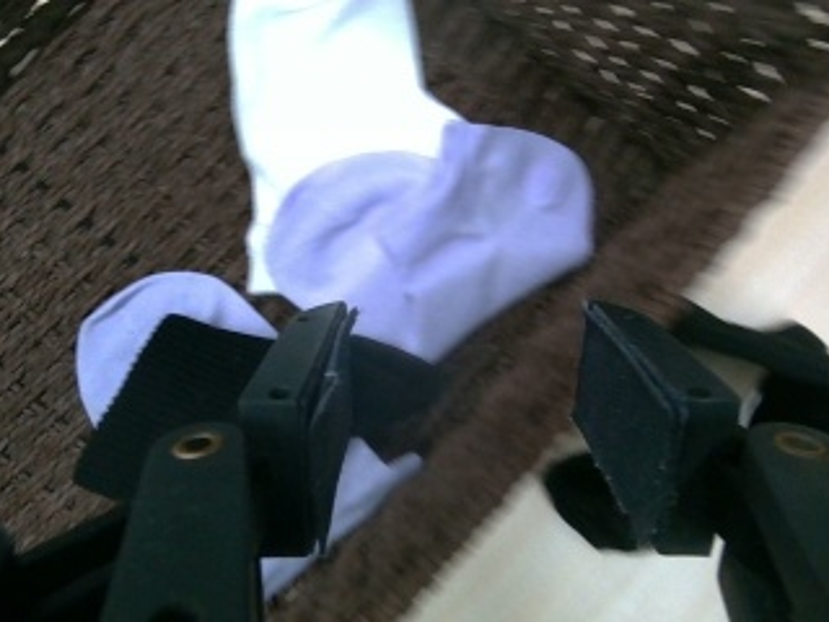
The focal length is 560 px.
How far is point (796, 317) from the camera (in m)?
0.265
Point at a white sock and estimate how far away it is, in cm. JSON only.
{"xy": [332, 102], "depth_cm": 24.0}
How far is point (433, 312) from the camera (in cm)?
22.4
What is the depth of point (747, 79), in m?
0.176
